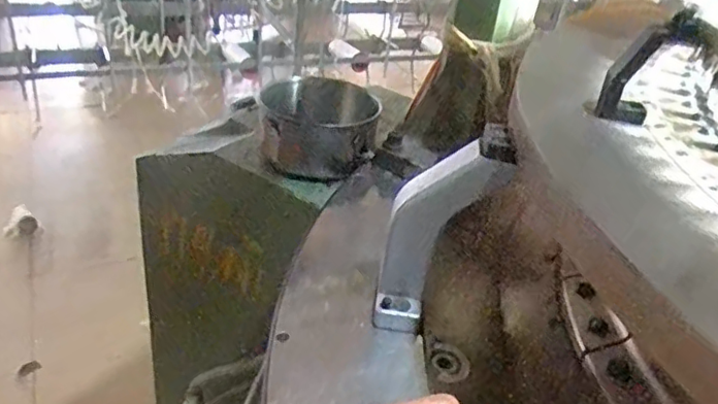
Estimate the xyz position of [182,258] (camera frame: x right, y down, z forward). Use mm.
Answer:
(-258, 82, 913)

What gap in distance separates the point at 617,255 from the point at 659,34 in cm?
19.4

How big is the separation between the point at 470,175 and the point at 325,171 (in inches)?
13.06

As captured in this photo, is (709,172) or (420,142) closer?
(709,172)

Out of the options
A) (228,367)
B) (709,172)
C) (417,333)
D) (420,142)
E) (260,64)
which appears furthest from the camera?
(260,64)

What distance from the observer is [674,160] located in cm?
39.6

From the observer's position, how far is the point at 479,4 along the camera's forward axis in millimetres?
633

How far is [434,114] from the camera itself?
2.356ft

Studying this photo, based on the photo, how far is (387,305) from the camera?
506mm

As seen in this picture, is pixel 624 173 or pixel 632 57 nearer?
pixel 624 173

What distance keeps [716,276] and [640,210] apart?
0.055 m

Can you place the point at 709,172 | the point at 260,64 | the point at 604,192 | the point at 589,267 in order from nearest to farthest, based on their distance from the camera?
the point at 589,267 < the point at 604,192 < the point at 709,172 < the point at 260,64

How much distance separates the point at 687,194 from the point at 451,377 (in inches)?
8.43

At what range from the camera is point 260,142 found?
0.797m

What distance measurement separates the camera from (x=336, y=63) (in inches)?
102.65

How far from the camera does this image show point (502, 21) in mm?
638

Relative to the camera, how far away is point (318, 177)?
75.6 cm

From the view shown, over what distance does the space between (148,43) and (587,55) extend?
178.0 centimetres

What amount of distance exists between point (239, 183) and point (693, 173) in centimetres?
56.6

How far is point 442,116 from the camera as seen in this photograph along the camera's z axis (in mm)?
717

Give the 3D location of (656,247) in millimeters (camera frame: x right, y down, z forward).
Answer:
(145, 22, 306)

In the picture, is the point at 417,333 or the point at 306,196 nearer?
the point at 417,333

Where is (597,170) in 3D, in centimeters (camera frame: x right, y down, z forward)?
(14.0, -1.8, 36.8)
